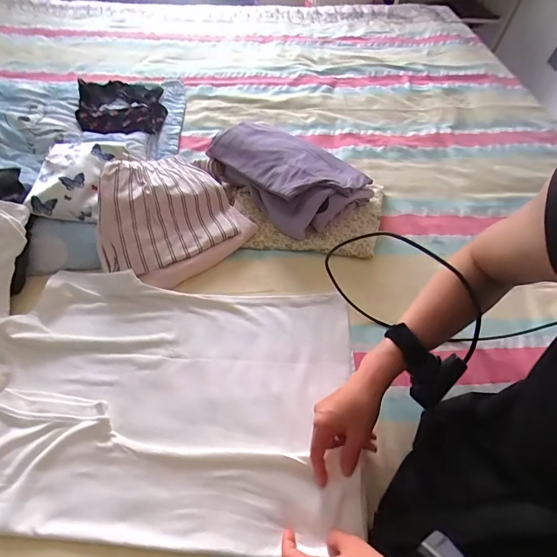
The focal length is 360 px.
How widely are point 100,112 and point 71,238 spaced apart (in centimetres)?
34.2

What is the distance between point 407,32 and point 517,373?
4.318 ft

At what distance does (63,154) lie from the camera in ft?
2.183

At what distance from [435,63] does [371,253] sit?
87.0 cm

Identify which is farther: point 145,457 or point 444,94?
point 444,94

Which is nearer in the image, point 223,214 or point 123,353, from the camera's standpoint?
point 123,353

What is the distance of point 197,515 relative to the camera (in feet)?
1.422

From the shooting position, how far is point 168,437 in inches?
18.75

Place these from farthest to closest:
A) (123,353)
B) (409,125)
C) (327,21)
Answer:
(327,21), (409,125), (123,353)

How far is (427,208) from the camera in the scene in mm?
760

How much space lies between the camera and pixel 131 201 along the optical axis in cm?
61.2

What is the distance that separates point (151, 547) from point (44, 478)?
0.157 meters

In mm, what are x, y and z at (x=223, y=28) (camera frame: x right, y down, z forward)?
(-190, -864, 1230)

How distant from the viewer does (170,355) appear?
0.544 m

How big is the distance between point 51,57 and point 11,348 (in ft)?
3.103

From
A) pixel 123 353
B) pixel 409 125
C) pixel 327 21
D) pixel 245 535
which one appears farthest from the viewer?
pixel 327 21

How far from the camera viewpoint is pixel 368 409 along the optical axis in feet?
1.404

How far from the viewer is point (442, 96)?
3.326ft

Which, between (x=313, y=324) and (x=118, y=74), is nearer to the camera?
(x=313, y=324)

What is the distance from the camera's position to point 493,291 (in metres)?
0.420

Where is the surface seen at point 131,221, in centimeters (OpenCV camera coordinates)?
(-24.9, -9.7, 60.4)

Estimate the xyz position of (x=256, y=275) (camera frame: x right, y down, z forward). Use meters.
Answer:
(-0.039, -0.007, 0.626)

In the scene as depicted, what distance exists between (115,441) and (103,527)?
0.092 metres
